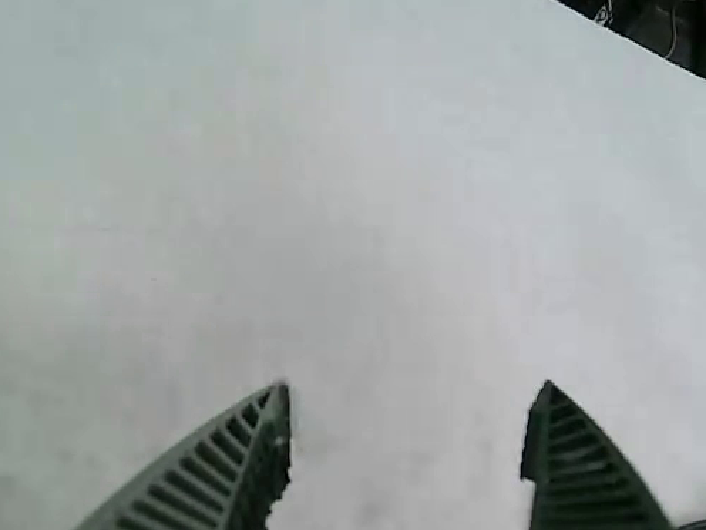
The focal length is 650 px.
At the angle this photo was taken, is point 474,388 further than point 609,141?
No

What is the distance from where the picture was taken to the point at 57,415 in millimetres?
164

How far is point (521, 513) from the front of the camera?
0.651 ft

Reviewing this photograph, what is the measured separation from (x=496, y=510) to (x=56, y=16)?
21.9 cm

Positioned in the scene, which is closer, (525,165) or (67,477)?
(67,477)

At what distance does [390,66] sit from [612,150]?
0.332 ft

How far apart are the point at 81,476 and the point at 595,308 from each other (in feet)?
0.59

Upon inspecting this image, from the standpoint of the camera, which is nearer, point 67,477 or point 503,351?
point 67,477

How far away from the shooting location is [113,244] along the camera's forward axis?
188 mm

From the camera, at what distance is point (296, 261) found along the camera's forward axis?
0.21 meters

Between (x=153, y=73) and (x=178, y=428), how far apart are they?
0.406 feet

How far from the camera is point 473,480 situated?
0.20 metres

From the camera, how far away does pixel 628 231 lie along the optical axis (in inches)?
10.30

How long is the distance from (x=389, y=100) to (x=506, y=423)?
0.419 ft

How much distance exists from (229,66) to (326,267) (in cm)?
8.7

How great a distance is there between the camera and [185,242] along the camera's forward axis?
196 mm

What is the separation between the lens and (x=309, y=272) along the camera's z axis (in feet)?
0.68

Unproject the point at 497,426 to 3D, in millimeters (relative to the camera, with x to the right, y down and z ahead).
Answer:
(45, 51, 206)

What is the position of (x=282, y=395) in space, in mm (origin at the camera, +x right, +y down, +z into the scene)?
(-14, 25, 124)

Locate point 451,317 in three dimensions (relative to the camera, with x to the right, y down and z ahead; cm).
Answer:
(3.3, 1.7, 21.7)

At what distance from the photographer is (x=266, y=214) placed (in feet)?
0.69
